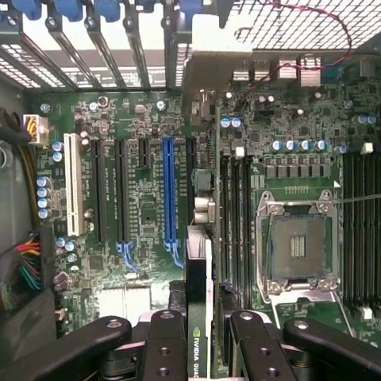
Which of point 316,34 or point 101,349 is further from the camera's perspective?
point 316,34

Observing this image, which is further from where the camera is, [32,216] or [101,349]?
[32,216]

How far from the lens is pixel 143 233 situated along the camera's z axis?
0.276 meters

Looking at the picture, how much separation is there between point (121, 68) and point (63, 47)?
0.048 meters

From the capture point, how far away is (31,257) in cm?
24.2

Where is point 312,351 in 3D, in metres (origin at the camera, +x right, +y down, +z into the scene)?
(0.036, 0.048, 0.092)

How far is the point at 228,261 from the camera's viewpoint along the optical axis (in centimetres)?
28.0

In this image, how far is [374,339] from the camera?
0.963 feet

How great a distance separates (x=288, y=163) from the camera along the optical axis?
0.927 ft

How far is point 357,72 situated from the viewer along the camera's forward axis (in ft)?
0.885

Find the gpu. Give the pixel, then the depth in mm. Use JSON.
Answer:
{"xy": [201, 270], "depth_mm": 127}

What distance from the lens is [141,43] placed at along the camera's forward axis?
187 mm

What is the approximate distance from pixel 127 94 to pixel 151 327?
221mm

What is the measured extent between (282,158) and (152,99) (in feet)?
0.420

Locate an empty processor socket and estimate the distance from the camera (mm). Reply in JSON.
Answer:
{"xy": [299, 247], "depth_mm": 285}

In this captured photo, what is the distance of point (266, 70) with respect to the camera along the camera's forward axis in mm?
264

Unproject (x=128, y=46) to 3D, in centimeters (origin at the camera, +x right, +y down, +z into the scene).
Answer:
(-3.7, -8.7, 18.9)

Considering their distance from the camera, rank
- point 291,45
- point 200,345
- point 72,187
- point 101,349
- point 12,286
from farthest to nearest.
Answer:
point 72,187
point 291,45
point 12,286
point 200,345
point 101,349

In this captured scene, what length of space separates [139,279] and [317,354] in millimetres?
205
